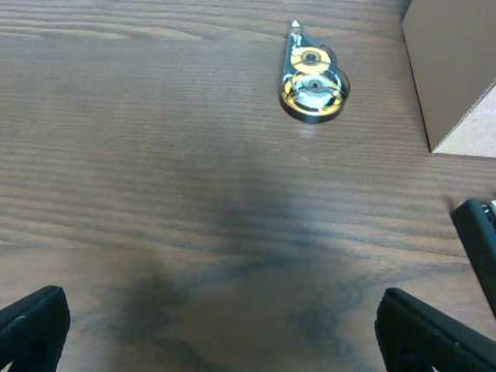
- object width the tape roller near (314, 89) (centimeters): 4.6
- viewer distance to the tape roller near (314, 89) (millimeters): 228
